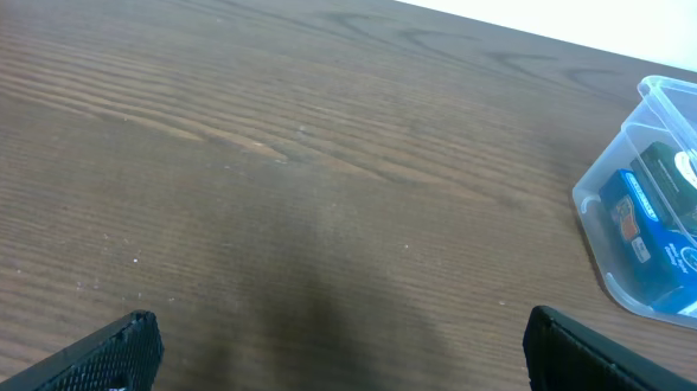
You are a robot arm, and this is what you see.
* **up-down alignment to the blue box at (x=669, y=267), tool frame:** Down 5.8 centimetres.
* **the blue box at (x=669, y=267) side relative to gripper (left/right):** Right.
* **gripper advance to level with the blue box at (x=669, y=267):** 10.2 centimetres.
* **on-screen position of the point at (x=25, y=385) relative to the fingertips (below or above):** Below.
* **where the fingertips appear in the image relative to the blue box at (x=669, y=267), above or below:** Below.
